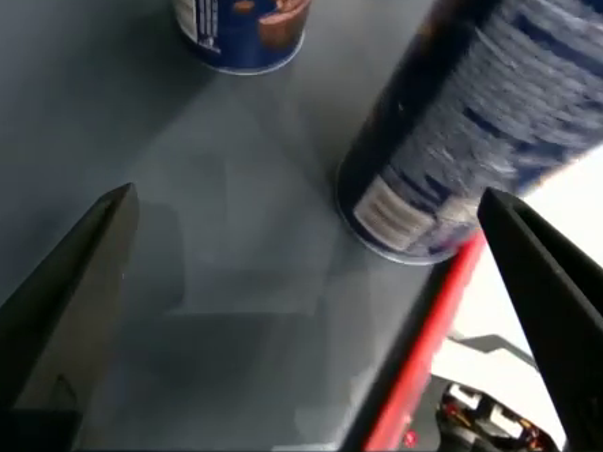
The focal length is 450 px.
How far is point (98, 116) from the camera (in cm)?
20.7
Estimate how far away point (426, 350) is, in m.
0.185
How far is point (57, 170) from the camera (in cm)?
19.5
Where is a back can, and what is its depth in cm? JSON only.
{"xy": [245, 18], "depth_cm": 18.9}
